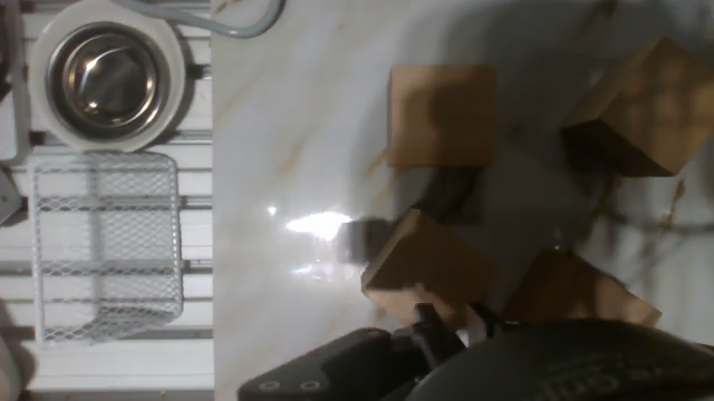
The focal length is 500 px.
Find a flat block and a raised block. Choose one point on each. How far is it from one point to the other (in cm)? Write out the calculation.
Flat block: at (442, 115), depth ≈ 29.1 cm
Raised block: at (426, 267), depth ≈ 29.7 cm
Difference across the image ≈ 8.9 cm
Depth difference = 29.7 - 29.1 = 0.6 cm
Straight-line distance = √(difference across the image² + depth difference²) = √(8.9² + 0.6²) = 8.9 cm
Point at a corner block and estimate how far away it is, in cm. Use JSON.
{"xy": [639, 106], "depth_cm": 29.2}
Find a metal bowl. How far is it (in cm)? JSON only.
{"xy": [100, 72], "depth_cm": 33.8}
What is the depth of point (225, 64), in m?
0.35
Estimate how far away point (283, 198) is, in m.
0.35
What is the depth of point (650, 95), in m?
0.29
